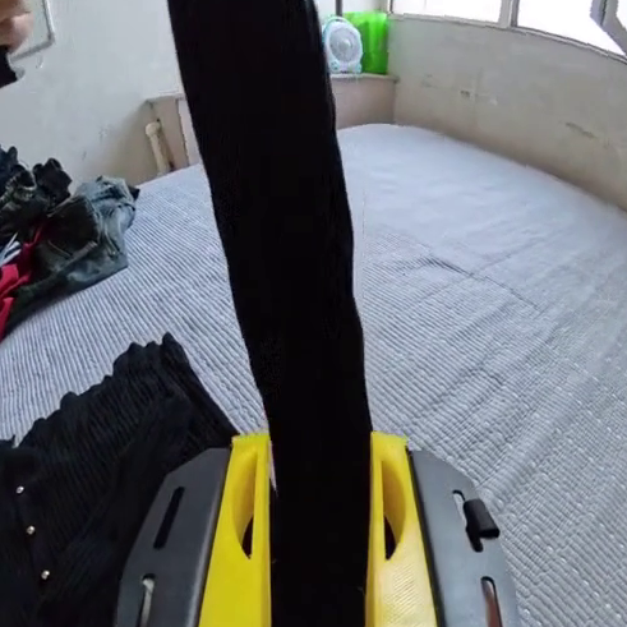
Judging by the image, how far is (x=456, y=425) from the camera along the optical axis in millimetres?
306

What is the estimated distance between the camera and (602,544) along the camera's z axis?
199mm

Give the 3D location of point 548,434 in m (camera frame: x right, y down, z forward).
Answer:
(0.233, 0.103, 0.293)

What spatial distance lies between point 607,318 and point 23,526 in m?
0.764

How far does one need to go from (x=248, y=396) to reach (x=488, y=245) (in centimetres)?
48.5

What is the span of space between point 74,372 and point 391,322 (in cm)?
39.1

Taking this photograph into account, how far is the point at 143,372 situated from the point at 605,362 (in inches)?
22.00

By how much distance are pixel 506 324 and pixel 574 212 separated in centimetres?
62.1

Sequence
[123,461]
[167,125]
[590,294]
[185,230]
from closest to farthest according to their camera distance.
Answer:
1. [123,461]
2. [590,294]
3. [185,230]
4. [167,125]

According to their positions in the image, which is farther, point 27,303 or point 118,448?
point 27,303

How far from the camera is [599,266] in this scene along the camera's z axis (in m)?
0.576

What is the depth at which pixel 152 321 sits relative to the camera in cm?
45.0

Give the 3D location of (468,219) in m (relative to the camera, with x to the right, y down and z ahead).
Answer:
(0.294, -0.198, 0.675)

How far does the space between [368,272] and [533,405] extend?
11.05 inches

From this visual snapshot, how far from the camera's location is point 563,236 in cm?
65.6

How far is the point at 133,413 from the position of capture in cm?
31.3

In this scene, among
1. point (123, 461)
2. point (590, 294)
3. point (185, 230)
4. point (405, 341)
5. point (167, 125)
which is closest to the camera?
point (123, 461)

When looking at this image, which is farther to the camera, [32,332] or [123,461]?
[32,332]

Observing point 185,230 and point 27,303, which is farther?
point 185,230

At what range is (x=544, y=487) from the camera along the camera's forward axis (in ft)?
0.819

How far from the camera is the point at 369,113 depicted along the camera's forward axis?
141.6 centimetres

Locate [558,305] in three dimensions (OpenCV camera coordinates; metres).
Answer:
(0.353, -0.034, 0.462)

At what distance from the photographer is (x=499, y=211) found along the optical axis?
724 mm
